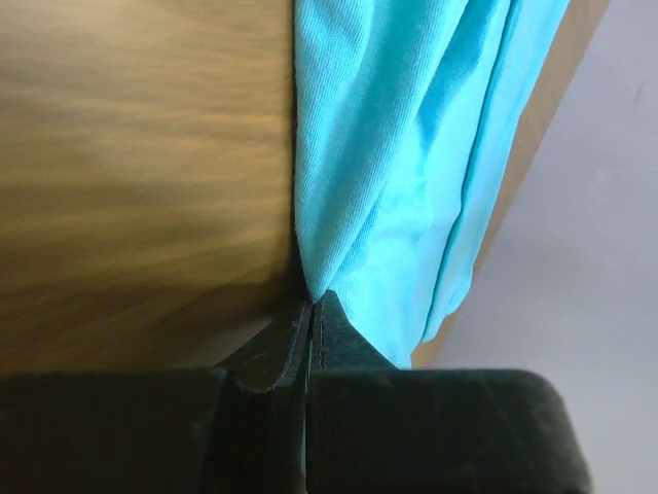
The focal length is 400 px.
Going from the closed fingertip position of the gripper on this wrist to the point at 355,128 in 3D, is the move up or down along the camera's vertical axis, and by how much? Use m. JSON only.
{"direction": "up", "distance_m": 0.052}

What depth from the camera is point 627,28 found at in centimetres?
47.8

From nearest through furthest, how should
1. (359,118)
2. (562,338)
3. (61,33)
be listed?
1. (61,33)
2. (359,118)
3. (562,338)

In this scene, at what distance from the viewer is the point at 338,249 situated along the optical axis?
12.5 centimetres

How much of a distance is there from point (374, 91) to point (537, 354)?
0.574m

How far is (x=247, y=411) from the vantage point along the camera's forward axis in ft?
0.147

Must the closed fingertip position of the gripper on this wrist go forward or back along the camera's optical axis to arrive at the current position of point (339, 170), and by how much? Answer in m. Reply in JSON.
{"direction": "back", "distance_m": 0.031}

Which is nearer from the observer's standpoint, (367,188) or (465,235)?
(367,188)

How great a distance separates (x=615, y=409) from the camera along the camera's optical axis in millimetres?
531

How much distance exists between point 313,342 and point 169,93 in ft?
0.199

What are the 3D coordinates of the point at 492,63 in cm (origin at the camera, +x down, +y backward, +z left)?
(-9.9, -20.9, -8.4)

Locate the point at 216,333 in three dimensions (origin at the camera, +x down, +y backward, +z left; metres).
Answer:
(0.023, -0.117, 0.034)

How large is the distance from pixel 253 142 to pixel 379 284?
0.370 feet

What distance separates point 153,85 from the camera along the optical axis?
6.8cm

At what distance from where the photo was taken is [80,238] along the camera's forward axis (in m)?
0.070

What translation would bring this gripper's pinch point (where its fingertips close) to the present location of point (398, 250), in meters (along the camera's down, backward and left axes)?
(-0.017, -0.049, -0.039)

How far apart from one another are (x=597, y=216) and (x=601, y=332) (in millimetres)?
154

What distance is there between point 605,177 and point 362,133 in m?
0.518

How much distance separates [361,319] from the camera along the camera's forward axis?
0.180m

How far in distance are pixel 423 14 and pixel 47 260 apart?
0.343ft

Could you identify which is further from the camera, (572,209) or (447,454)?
(572,209)

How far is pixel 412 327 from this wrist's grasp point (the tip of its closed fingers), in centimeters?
15.7

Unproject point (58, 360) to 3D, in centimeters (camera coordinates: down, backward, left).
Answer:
(2.1, -7.7, 5.3)

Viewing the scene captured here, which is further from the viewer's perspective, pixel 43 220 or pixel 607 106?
pixel 607 106

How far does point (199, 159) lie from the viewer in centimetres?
8.4

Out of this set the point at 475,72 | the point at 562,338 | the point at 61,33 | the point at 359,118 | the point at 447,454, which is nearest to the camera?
the point at 447,454

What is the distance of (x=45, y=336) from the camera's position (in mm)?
73
